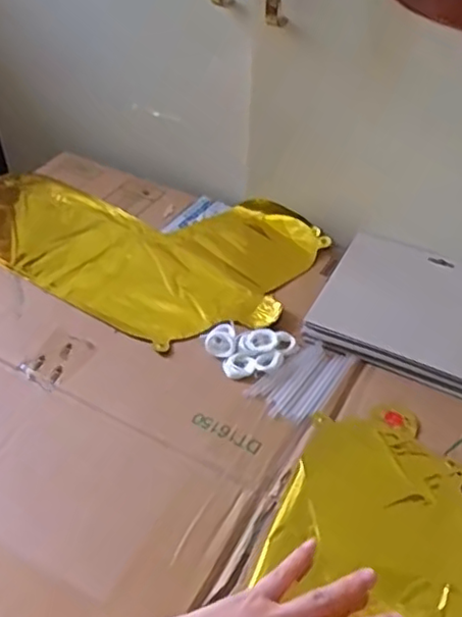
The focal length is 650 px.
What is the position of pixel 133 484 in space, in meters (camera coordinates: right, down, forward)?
(-0.076, 0.138, 0.510)

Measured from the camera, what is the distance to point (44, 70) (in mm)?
1089

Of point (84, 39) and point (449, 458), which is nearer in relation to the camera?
point (449, 458)

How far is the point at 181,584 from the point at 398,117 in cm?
49.3

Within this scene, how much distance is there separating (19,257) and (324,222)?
33.9 centimetres

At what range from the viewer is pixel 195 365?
0.599 m

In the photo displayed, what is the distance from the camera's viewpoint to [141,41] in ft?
3.888

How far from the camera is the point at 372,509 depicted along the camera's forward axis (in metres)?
0.494

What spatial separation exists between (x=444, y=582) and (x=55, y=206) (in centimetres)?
57.4

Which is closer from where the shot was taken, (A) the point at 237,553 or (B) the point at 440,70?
(A) the point at 237,553

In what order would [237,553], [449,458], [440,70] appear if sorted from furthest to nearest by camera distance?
1. [440,70]
2. [449,458]
3. [237,553]

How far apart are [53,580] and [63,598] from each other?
0.016 m

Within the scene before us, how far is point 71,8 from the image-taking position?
106.6 centimetres

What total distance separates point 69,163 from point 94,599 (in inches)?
21.67

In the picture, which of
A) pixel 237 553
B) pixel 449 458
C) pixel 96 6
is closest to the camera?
pixel 237 553

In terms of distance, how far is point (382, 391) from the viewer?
1.915 ft

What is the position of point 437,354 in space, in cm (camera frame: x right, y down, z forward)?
(22.1, 4.9, 69.1)

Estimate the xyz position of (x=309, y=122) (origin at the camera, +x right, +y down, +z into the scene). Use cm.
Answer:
(8.4, -19.7, 69.1)

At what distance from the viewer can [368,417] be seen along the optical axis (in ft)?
1.821

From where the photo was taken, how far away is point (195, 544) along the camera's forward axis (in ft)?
1.562

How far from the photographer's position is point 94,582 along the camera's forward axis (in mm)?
458

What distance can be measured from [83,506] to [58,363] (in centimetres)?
14.6

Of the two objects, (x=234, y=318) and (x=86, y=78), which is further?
(x=86, y=78)
